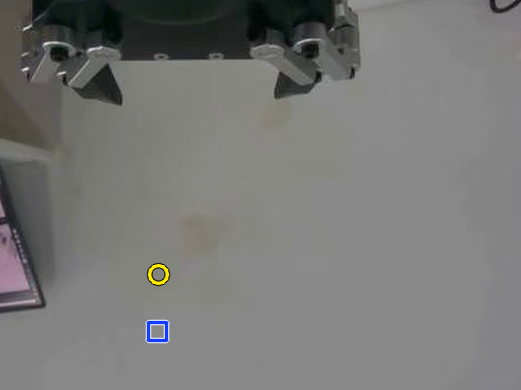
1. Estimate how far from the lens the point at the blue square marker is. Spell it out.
Six hundred twenty-nine millimetres
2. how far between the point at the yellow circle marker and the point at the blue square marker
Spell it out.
Ninety-four millimetres
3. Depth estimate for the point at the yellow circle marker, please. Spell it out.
Six hundred thirty millimetres
